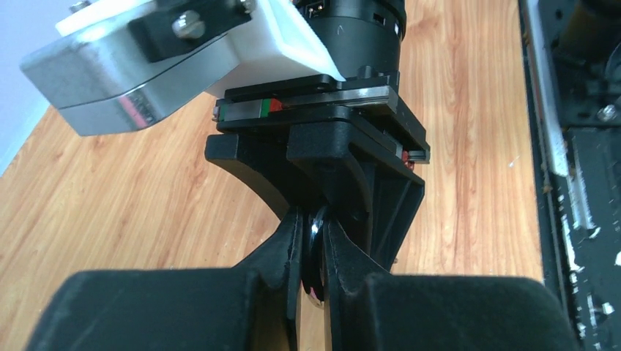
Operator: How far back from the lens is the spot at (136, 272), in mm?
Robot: 35 mm
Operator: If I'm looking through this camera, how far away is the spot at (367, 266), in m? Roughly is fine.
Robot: 0.08 m
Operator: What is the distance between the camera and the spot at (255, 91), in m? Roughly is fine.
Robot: 0.12 m
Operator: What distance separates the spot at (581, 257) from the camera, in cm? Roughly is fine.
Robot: 26 cm
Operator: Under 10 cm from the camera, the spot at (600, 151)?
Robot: no
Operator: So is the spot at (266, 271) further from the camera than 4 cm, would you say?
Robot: yes
